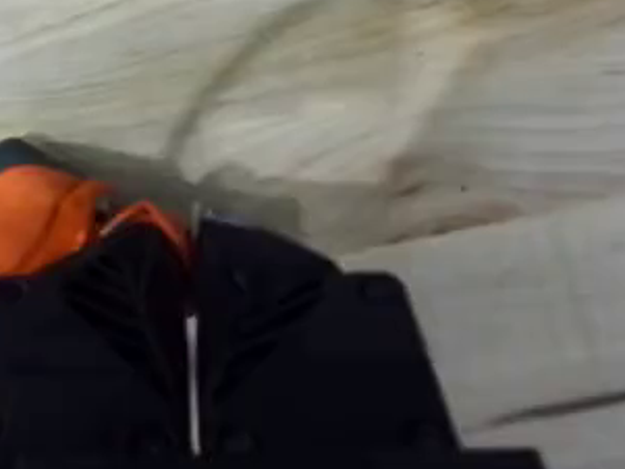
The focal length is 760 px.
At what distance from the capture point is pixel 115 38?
248mm

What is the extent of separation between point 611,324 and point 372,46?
11.0 cm

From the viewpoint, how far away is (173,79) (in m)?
0.248

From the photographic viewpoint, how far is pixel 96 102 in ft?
0.823

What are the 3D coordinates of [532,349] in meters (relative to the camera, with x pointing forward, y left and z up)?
(0.249, -0.065, -0.035)

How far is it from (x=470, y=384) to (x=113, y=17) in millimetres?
166

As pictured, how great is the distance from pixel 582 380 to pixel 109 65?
180 millimetres

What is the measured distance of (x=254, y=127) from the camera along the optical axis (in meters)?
0.247

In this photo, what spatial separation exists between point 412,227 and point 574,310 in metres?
0.053

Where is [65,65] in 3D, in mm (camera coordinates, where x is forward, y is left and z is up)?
(250, 85, 58)

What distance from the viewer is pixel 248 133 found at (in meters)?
0.248

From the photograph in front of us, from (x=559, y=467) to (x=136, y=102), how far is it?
17.6 cm

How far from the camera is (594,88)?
23.8 centimetres

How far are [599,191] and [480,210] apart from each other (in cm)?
3.3

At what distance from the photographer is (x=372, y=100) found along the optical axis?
0.243 metres

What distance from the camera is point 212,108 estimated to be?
0.813 ft

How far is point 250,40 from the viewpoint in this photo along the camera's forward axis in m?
0.244

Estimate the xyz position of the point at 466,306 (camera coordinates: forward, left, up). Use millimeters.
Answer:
(249, -46, -22)
